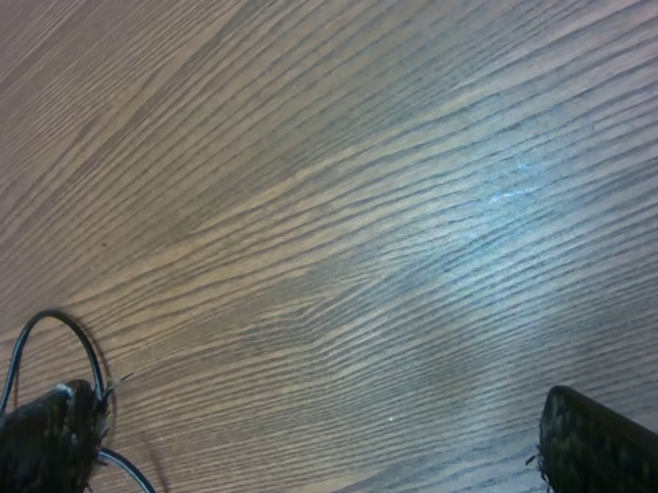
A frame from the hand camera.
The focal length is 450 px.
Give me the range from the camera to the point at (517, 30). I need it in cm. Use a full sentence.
The estimated depth of the point at (517, 30) from the camera is 20.8 centimeters.

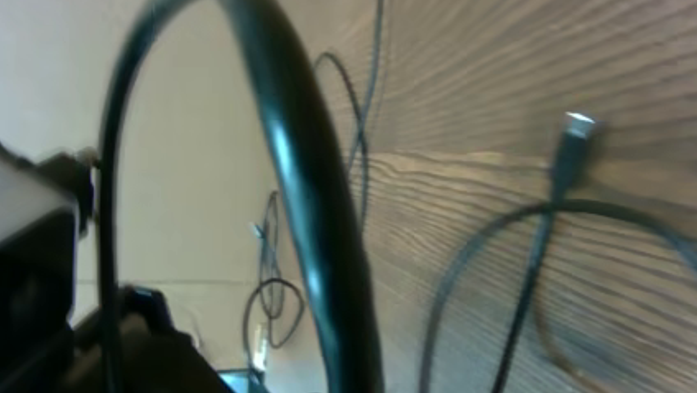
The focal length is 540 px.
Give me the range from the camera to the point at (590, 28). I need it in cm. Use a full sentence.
The estimated depth of the point at (590, 28) from the camera is 20.8 centimeters.

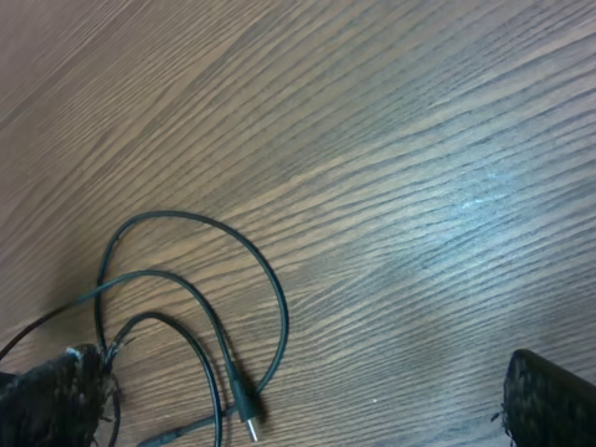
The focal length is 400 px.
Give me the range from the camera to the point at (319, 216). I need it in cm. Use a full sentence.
The estimated depth of the point at (319, 216) from the camera is 25.0 centimeters.

